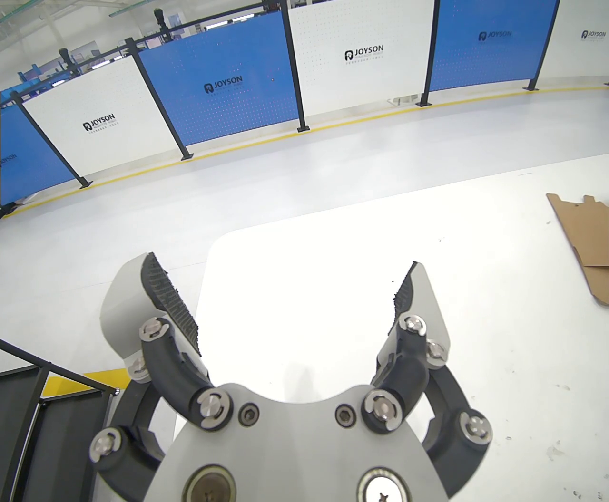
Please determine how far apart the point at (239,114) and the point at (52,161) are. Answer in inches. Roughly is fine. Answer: 85
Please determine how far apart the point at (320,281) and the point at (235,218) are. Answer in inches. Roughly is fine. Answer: 57
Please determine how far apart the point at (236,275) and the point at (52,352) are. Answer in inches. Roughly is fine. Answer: 68
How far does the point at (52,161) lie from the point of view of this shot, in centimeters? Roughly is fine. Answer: 231
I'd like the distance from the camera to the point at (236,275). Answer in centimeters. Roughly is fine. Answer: 37
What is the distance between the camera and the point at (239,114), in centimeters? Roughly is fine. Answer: 232
